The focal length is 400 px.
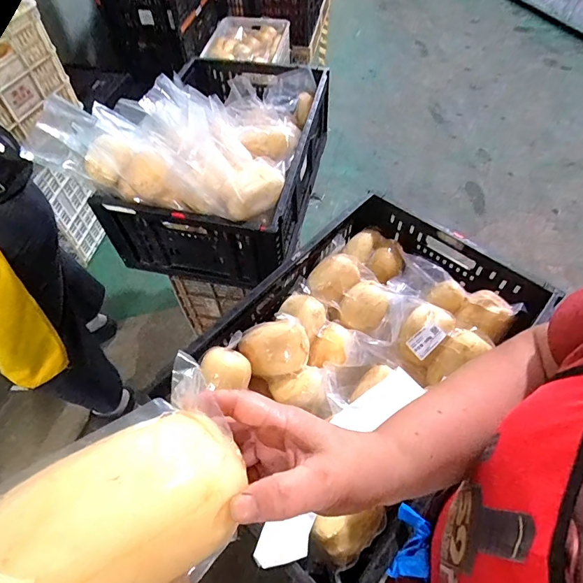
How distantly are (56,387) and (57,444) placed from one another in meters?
0.460

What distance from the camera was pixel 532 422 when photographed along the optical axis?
251 mm

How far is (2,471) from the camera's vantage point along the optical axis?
1314 millimetres

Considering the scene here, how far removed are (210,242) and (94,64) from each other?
183.7 centimetres

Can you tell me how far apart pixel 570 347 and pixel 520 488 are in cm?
11.8

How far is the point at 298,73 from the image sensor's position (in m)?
1.010

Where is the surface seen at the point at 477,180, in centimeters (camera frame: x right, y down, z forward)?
(90.6, -54.5, 193.5)

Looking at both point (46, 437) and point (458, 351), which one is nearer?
point (458, 351)

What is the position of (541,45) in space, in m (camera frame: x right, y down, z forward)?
(1.377, -1.354, 2.183)

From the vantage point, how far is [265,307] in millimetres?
737

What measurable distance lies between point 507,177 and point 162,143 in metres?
1.715

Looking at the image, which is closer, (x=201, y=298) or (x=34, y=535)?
(x=34, y=535)

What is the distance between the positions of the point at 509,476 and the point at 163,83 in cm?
83.1

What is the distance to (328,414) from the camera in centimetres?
64.9

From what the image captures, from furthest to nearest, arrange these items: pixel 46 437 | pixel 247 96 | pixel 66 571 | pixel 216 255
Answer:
pixel 46 437 > pixel 247 96 > pixel 216 255 > pixel 66 571

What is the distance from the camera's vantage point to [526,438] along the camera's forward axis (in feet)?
0.811

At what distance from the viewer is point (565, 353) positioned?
0.971 ft

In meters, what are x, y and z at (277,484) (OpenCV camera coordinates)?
(-0.008, 0.109, 0.225)

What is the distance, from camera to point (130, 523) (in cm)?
18.6

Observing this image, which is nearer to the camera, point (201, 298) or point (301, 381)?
point (301, 381)

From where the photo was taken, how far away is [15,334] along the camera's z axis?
84.6cm

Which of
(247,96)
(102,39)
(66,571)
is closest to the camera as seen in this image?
(66,571)

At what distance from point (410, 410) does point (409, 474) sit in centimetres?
5.7
